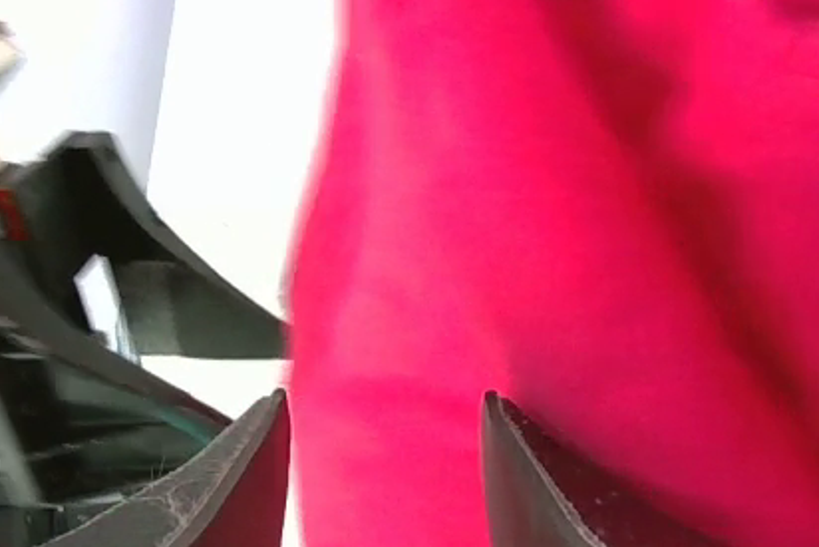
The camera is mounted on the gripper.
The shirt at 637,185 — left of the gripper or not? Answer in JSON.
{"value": false}
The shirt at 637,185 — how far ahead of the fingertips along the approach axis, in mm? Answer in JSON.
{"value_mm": 27}
